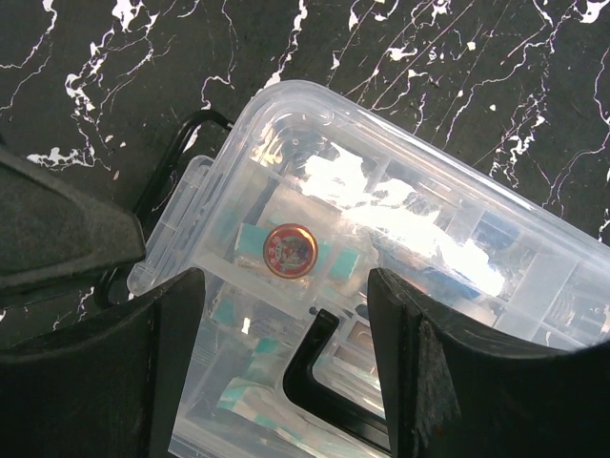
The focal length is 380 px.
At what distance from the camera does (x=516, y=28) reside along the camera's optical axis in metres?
0.28

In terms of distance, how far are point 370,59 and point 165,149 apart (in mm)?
169

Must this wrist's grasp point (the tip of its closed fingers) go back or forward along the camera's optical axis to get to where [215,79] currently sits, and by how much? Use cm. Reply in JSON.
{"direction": "forward", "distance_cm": 13.2}

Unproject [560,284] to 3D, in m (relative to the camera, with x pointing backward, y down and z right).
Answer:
(-0.157, 0.022, 0.108)

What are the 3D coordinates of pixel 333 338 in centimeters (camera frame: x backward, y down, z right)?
(-15.6, 4.4, 1.1)

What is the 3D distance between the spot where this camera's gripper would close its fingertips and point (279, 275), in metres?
0.009

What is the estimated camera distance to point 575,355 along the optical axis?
1.70 inches

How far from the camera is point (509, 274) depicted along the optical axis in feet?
0.51

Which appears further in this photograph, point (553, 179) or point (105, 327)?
point (553, 179)

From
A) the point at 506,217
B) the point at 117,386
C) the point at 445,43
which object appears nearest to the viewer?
the point at 117,386

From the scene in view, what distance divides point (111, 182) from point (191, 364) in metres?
0.18

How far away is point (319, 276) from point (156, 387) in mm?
79

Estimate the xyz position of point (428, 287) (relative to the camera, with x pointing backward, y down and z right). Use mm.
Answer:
(-159, 23, 52)

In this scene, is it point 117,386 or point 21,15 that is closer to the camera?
point 117,386

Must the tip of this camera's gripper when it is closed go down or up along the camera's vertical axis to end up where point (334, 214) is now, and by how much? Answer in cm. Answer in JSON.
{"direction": "up", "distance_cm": 2.4}

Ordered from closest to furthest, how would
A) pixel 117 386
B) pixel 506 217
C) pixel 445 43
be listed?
pixel 117 386
pixel 506 217
pixel 445 43

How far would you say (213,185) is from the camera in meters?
0.16

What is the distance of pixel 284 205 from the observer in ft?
0.52

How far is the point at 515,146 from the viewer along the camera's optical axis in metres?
0.28

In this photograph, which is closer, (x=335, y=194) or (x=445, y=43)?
(x=335, y=194)

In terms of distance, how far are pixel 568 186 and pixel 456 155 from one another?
3.53 inches

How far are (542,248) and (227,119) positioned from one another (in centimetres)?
22.3

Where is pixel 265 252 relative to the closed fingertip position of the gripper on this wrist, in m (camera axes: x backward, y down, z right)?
(-0.008, -0.008, -0.009)

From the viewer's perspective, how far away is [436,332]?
0.267 feet

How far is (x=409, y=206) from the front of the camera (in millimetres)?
156

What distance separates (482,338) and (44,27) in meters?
0.36

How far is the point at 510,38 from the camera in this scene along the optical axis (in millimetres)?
277
